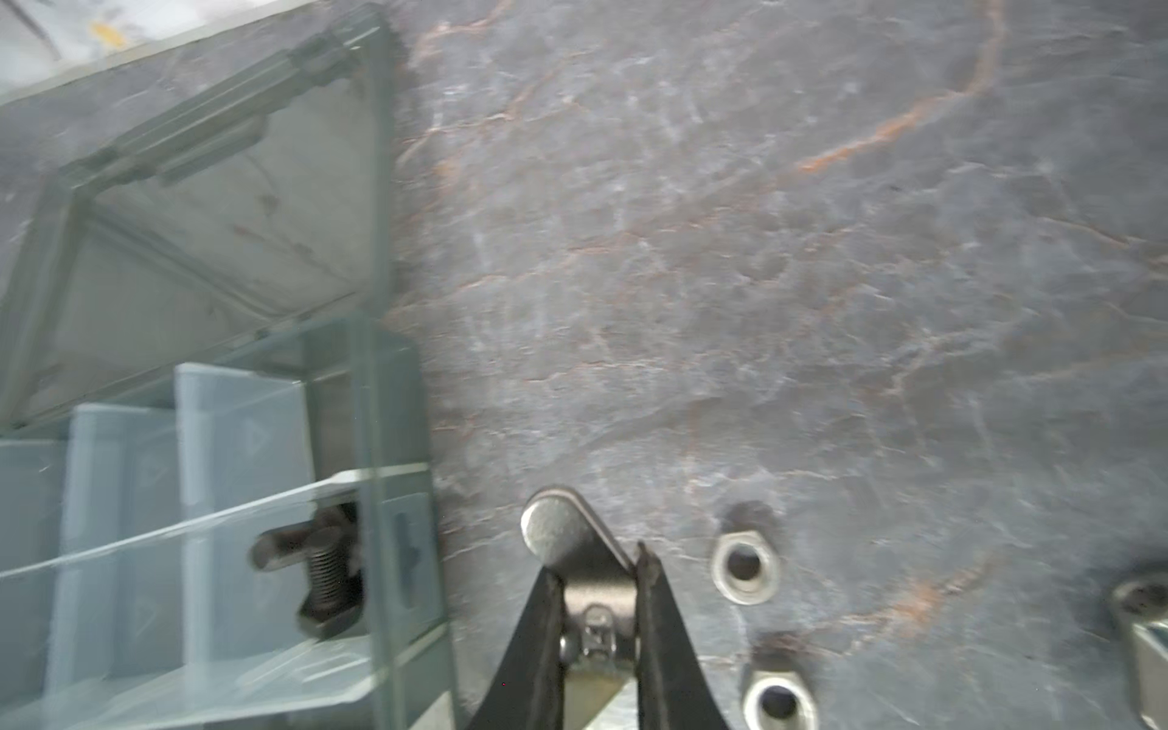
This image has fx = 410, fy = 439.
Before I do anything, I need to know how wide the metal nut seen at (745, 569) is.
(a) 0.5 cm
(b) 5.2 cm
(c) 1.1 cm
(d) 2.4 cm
d
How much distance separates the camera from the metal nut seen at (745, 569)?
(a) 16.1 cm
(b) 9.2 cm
a
